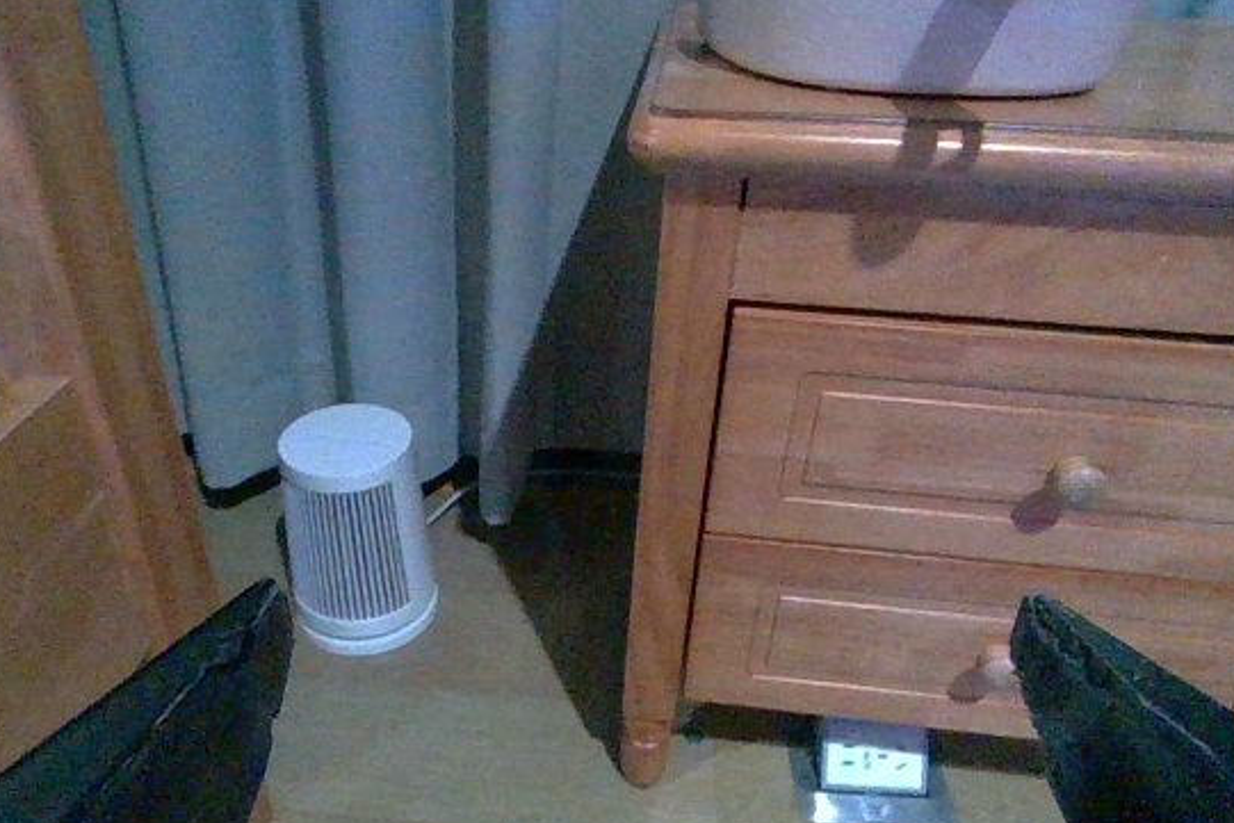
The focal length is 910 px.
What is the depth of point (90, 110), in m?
0.380
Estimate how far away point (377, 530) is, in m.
0.764
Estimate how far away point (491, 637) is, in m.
0.833
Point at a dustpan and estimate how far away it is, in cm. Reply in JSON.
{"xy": [913, 19], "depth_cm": 40.0}
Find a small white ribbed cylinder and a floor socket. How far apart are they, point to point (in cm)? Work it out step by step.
Small white ribbed cylinder: pixel (359, 527), depth ≈ 75.5 cm
Floor socket: pixel (872, 762), depth ≈ 66.6 cm
Gap across the image ≈ 42.9 cm
Depth gap = 75.5 - 66.6 = 8.9 cm
Straight-line distance = sqrt(gap across the image^2 + depth gap^2) = sqrt(42.9^2 + 8.9^2) = 43.8 cm
